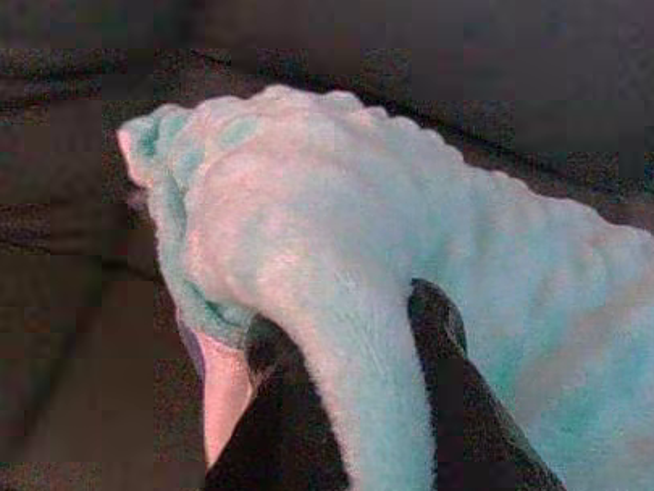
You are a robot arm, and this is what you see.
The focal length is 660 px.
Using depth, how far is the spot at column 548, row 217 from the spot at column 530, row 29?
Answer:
20.7 in
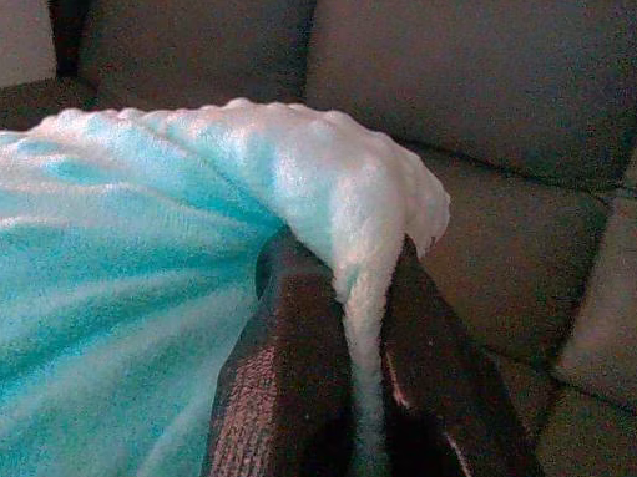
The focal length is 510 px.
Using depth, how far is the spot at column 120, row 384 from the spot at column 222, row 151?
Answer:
2.0 in
